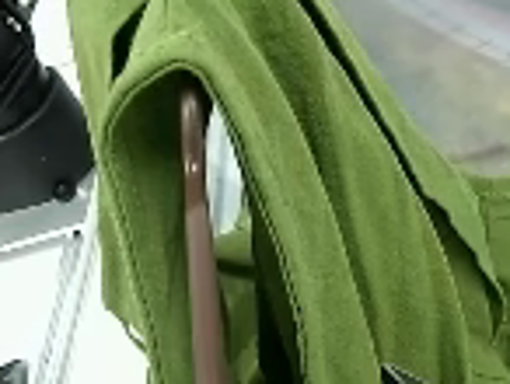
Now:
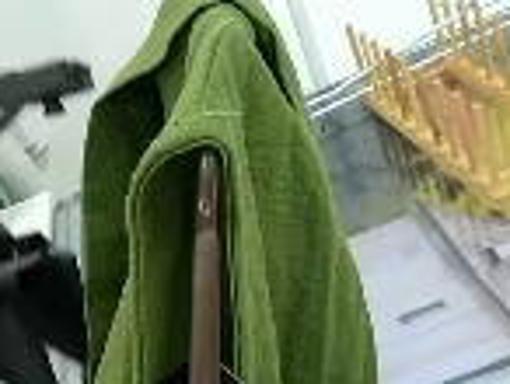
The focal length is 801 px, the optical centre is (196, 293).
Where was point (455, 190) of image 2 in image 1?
out of view
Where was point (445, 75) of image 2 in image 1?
out of view
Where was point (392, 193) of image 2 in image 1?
out of view
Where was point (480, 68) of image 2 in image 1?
out of view
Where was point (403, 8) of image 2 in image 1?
out of view
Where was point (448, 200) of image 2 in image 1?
out of view
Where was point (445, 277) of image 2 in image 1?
out of view
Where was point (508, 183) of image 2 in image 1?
out of view
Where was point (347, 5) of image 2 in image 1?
out of view
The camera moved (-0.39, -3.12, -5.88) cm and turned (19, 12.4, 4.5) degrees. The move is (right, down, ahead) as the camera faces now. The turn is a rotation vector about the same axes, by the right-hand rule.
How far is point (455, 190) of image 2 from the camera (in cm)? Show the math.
Match in image 1: out of view, so can't triangulate
Depth ≈ 80.0 cm
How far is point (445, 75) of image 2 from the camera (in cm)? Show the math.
Match in image 1: out of view, so can't triangulate
Depth ≈ 98.0 cm
